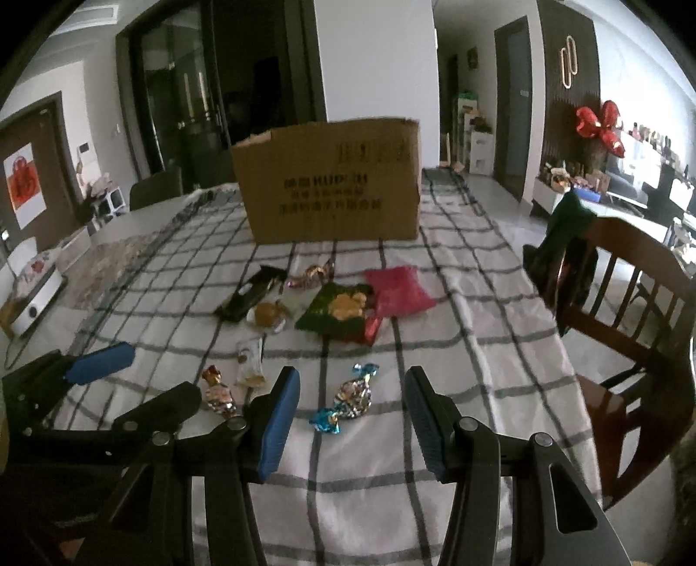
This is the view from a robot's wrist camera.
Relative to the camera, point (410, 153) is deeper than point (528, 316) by 43 millimetres.
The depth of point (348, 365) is 207 millimetres.
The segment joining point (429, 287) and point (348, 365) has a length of 121 millimetres.
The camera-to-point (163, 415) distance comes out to 90 millimetres.
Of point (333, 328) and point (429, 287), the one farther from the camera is point (429, 287).
